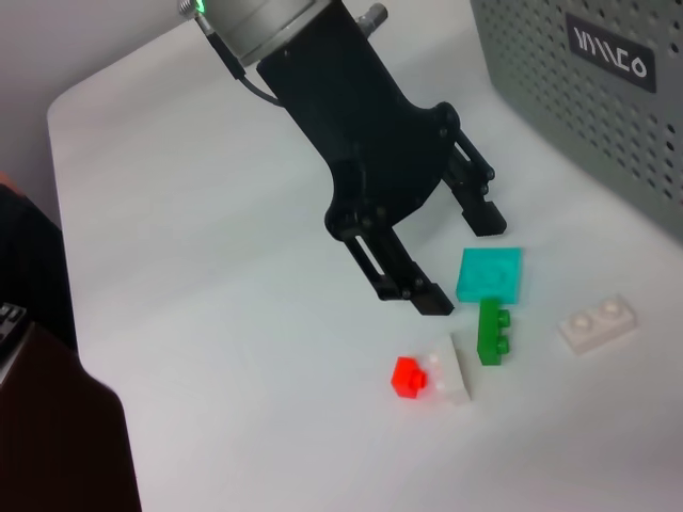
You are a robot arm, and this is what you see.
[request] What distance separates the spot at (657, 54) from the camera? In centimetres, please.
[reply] Depth: 25.3 centimetres.
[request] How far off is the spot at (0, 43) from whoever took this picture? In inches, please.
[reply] That's 27.2 inches.
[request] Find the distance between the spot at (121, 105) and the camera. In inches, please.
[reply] Roughly 25.2 inches.
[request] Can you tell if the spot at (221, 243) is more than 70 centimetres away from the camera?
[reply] No
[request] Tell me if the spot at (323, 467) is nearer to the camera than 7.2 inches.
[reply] No
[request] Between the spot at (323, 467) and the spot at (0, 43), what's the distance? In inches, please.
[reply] Somewhere around 24.0 inches.
